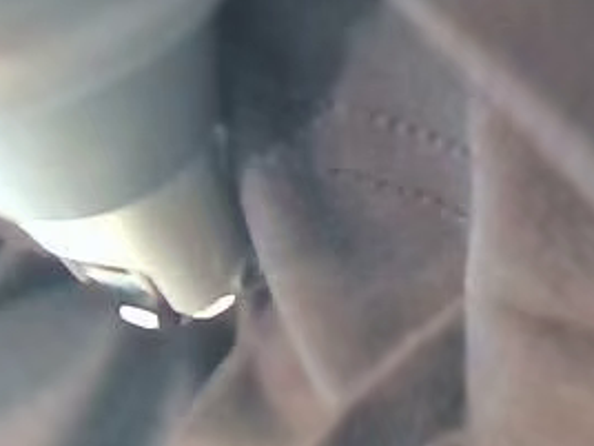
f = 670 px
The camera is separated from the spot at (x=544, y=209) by 70 mm.
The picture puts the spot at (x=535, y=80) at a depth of 68 mm.
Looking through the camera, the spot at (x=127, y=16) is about 69 mm away.
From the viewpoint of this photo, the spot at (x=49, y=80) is 71 mm away.
